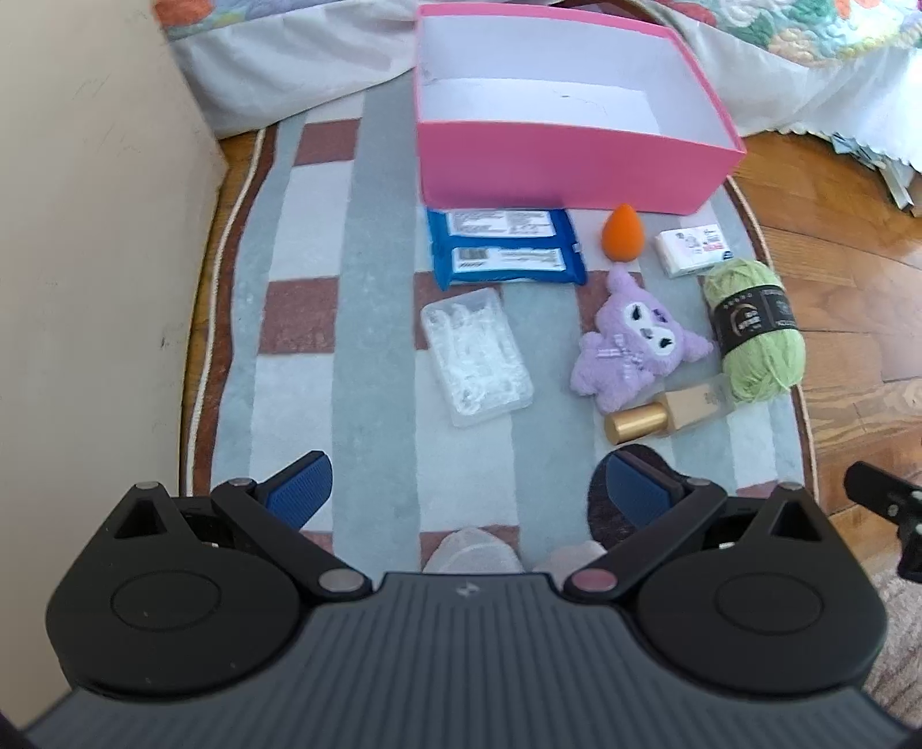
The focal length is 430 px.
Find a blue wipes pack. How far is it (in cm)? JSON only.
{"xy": [475, 245], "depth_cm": 35.0}
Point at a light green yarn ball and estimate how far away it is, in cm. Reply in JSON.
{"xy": [763, 367], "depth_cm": 27.2}
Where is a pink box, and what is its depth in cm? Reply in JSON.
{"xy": [542, 108], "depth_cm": 42.6}
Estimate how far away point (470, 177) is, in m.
0.347
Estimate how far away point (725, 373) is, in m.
0.311
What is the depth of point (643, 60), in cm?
38.0
